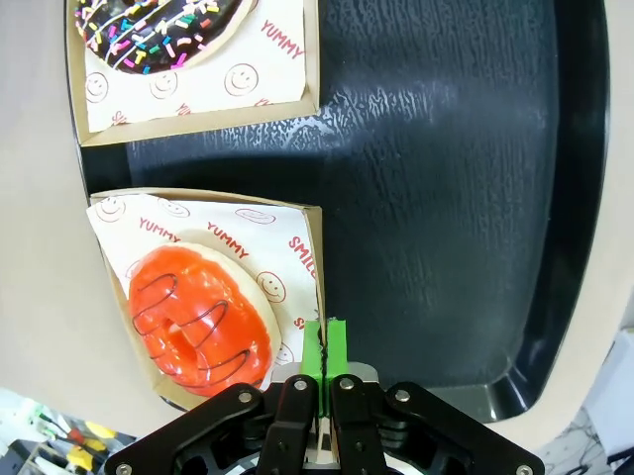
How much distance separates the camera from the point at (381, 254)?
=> 7.9in.
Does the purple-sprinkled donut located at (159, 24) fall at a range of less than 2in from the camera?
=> No.
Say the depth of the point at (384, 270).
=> 8.0in.
